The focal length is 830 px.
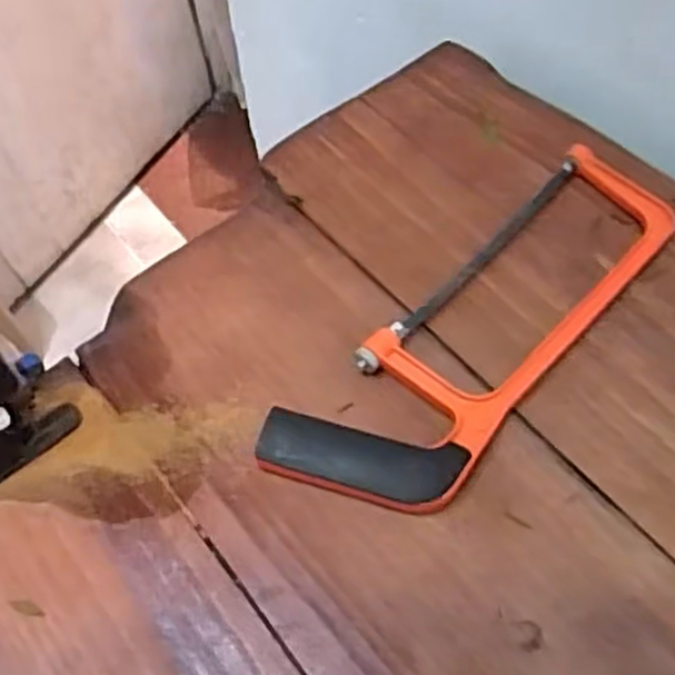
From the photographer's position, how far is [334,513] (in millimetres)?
390

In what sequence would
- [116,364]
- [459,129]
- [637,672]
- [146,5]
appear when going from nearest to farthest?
[637,672] < [116,364] < [459,129] < [146,5]

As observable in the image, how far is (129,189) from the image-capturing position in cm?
182.3

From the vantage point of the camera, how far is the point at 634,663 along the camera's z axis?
349mm

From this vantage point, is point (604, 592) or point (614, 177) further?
point (614, 177)

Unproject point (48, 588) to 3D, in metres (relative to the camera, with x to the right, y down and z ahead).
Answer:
(-0.131, 0.114, 0.380)

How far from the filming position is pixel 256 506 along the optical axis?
39.2cm

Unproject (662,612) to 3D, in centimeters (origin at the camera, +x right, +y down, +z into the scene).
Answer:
(13.6, 11.5, 35.8)

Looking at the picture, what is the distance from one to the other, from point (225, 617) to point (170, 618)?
24 mm

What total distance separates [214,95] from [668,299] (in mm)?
1648

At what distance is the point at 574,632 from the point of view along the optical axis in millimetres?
357

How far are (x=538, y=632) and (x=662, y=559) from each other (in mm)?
64

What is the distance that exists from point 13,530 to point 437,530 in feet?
0.65

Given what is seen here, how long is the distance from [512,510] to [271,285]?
173 millimetres

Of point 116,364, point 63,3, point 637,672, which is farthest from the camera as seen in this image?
point 63,3

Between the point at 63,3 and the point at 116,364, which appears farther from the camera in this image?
the point at 63,3

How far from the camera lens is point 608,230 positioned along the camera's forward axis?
46.1 centimetres

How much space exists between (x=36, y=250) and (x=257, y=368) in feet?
4.41

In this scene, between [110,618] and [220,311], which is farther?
[220,311]

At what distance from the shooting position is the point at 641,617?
35.8 centimetres

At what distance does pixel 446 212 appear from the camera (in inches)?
18.74

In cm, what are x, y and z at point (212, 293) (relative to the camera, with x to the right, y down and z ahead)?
(-6.9, -2.5, 45.7)

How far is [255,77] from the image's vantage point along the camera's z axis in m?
0.91
